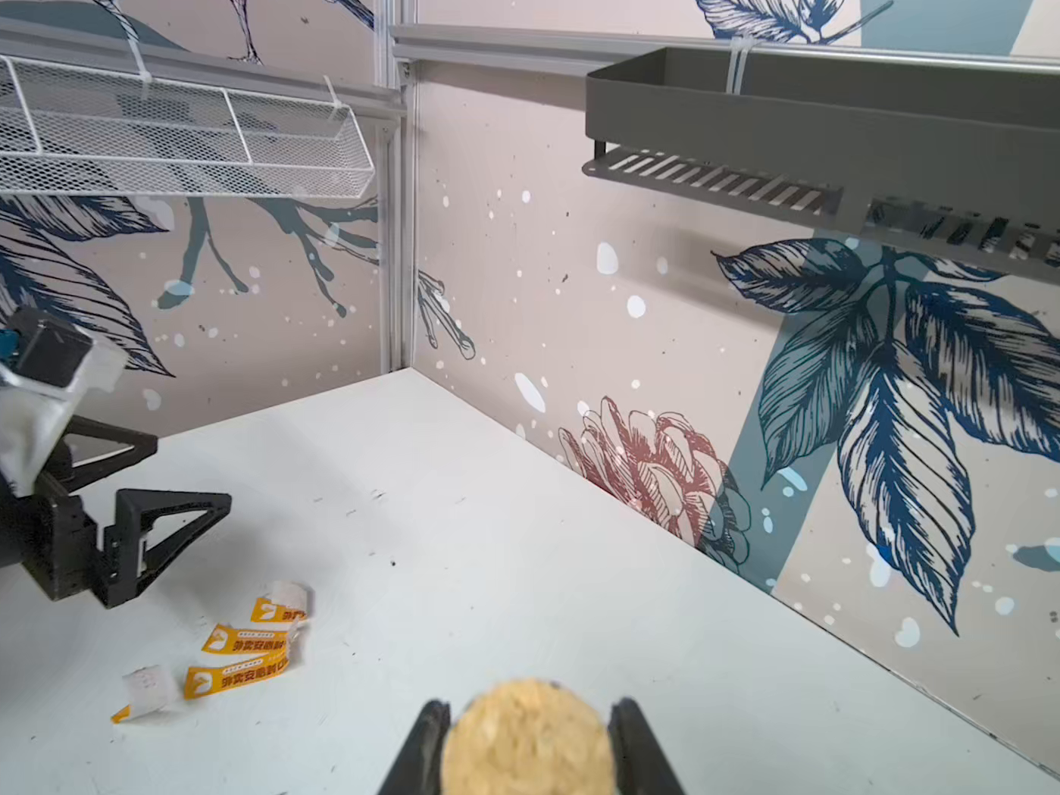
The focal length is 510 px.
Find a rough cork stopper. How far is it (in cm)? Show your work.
Location: (526, 748)
Opposite edges: (442, 787), (614, 787)
Span in pixels = 614 - 442 = 172 px
Physical span: about 2.3 cm
Distance from the camera = focal length * physical span / span in pixels = 510 * 2.3 / 172 = 6.8 cm
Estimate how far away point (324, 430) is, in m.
0.648
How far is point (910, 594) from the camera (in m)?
0.463
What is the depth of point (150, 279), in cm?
58.0
